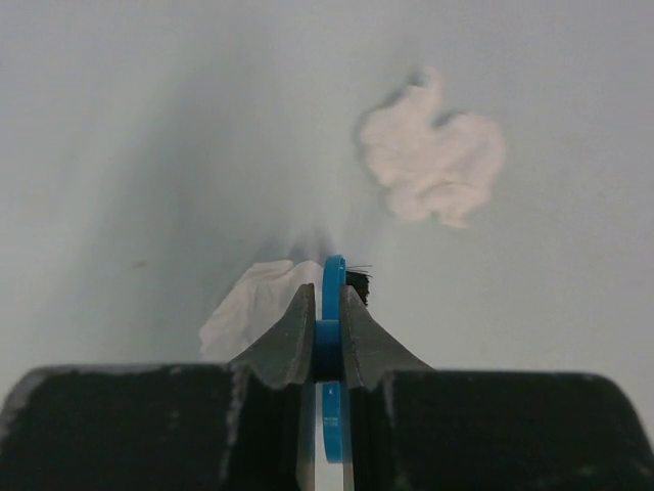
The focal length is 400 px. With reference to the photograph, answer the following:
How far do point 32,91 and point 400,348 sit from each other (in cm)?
26.7

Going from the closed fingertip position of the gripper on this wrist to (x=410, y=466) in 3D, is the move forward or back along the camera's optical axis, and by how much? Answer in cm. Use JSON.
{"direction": "back", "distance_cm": 11.2}

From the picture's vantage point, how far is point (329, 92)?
27.3cm

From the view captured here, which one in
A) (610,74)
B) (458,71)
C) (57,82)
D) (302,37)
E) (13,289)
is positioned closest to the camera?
(13,289)

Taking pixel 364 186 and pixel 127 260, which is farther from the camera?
pixel 364 186

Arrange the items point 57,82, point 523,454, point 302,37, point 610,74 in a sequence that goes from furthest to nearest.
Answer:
point 610,74
point 302,37
point 57,82
point 523,454

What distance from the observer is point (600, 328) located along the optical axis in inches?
11.45

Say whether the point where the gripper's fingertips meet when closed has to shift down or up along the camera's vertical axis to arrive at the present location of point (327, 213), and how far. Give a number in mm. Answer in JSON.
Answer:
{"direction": "up", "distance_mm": 40}

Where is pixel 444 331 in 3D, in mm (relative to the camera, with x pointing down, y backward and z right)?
(55, -264, 74)

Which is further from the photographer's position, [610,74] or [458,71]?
[610,74]

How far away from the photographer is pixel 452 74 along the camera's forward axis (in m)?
0.295

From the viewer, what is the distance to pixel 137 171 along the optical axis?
0.785 ft

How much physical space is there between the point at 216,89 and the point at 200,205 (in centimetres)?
7.7

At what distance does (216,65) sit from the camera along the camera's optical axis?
0.259m

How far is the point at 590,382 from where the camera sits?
0.034 metres

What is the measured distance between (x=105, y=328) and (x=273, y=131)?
0.155 metres

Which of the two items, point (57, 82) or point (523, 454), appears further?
point (57, 82)

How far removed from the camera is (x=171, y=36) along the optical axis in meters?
0.256

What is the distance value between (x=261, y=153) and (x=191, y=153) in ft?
0.140

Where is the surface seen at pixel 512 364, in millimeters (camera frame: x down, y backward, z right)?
(80, -272, 124)

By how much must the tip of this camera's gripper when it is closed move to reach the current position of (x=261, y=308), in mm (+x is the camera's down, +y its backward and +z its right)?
(19, -91, -41)

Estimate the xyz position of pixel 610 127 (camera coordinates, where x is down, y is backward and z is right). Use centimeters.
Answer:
(-9.8, -32.0, 22.6)

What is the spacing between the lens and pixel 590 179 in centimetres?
30.8

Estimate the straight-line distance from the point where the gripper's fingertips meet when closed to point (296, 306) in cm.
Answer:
3.2

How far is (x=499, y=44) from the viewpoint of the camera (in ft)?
1.012

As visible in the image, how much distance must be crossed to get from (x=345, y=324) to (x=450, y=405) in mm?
71

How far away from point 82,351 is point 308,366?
0.624ft
